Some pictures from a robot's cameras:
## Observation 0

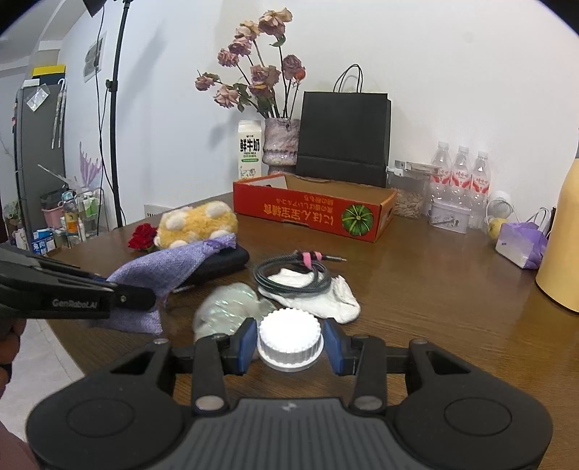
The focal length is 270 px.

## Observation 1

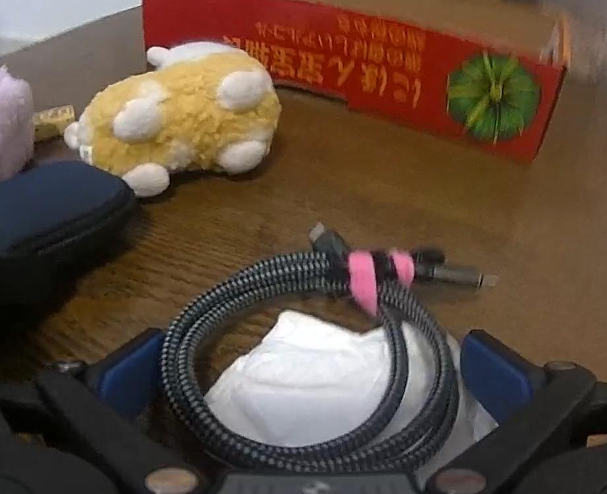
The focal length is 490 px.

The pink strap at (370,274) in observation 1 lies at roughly 16.0 centimeters from the camera.
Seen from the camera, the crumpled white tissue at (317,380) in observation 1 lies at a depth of 14.5 centimeters.
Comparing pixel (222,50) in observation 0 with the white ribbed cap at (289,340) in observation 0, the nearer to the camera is the white ribbed cap at (289,340) in observation 0.
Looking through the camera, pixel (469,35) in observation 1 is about 45.5 centimeters away.
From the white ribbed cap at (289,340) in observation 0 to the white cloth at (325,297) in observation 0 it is 15.5 centimeters.
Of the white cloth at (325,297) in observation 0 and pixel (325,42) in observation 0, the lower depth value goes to the white cloth at (325,297) in observation 0.
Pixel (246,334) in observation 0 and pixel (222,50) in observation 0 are 86.3 centimeters apart.
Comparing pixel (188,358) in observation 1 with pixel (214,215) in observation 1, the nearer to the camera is pixel (188,358) in observation 1.
